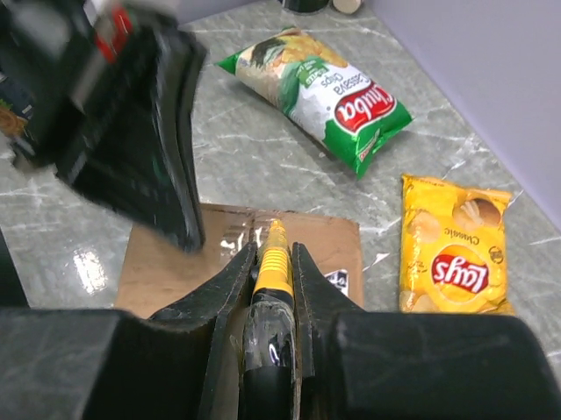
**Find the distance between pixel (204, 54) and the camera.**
Approx. 0.189 metres.

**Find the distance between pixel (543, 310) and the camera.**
Approx. 0.485 metres.

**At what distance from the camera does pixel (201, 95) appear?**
Approx. 0.547 metres.

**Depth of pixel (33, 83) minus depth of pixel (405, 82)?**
Approx. -0.441 metres.

